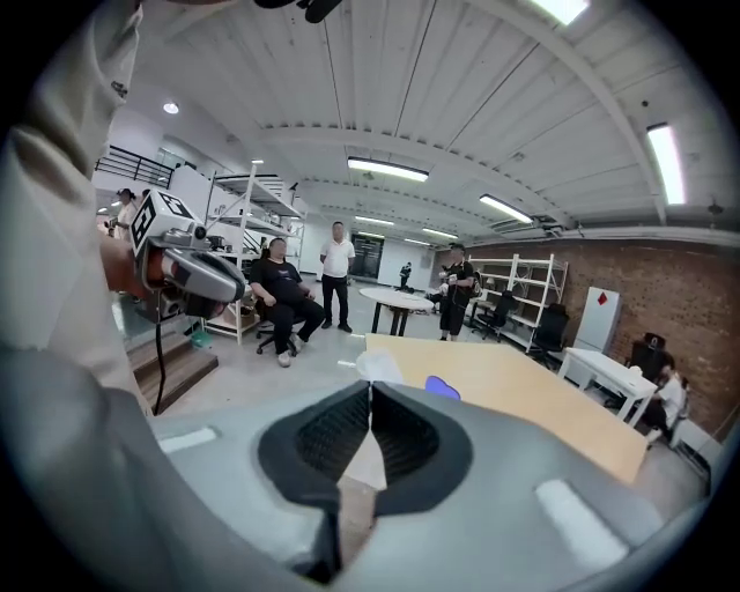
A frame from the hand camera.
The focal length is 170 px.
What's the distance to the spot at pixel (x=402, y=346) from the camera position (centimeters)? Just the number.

84.7

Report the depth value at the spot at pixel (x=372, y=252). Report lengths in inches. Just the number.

226.0

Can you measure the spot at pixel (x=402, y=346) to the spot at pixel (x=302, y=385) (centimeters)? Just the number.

117.6

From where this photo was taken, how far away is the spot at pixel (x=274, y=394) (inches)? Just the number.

49.3

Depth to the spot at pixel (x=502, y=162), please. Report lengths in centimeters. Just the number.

179.2

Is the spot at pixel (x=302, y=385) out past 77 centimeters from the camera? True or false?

True.

